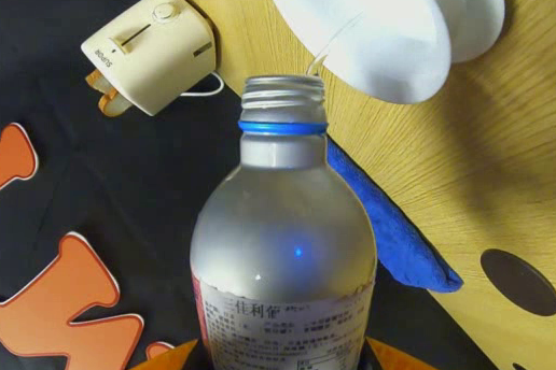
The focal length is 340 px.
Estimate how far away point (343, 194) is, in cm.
9.8
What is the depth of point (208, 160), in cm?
53.6
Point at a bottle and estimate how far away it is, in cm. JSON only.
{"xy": [283, 248], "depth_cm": 8.7}
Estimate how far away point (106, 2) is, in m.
0.398
